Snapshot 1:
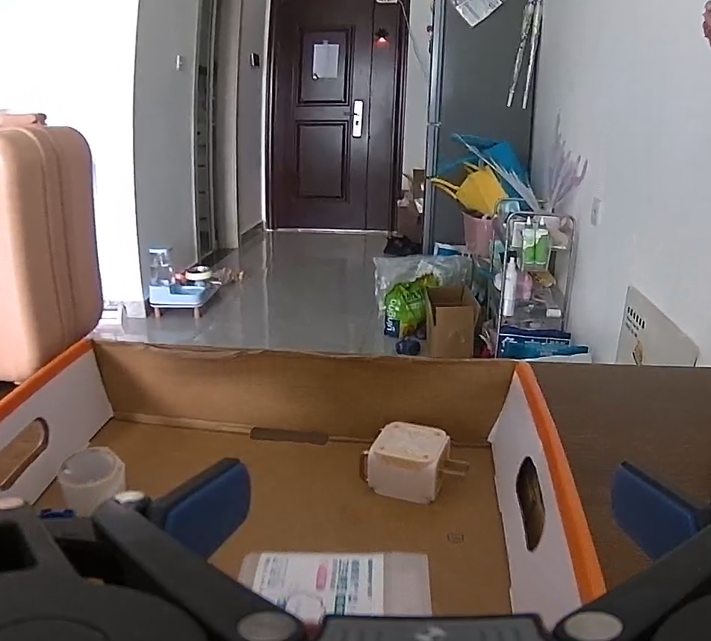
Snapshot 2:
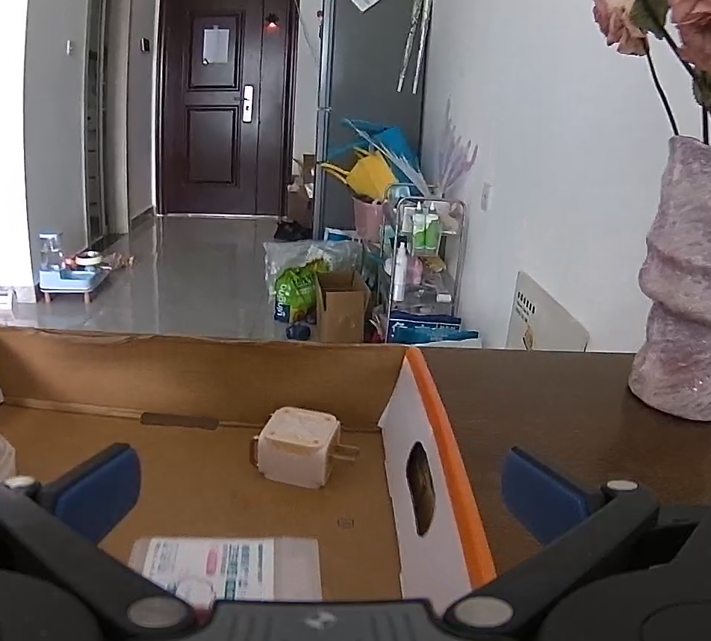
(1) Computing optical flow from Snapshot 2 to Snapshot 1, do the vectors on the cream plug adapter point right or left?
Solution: right
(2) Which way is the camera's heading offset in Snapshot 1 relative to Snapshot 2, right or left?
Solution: left
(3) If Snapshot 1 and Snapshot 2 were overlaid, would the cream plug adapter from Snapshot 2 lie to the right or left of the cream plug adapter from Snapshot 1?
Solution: left
